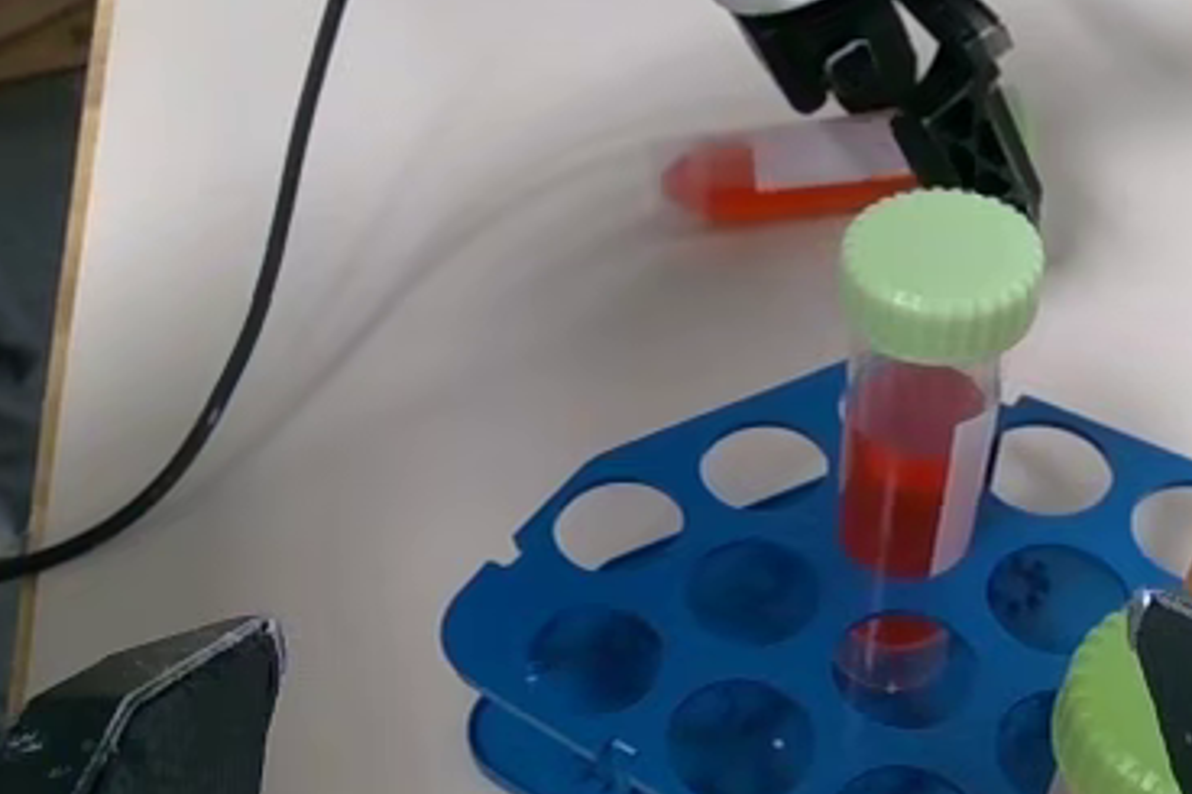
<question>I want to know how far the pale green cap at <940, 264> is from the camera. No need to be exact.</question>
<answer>Maybe 21 cm.</answer>
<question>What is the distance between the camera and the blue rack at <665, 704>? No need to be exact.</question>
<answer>The depth is 25 cm.</answer>
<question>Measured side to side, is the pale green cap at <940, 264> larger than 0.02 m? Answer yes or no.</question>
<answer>yes</answer>
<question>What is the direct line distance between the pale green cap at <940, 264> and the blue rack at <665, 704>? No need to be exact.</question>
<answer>Close to 10 cm.</answer>
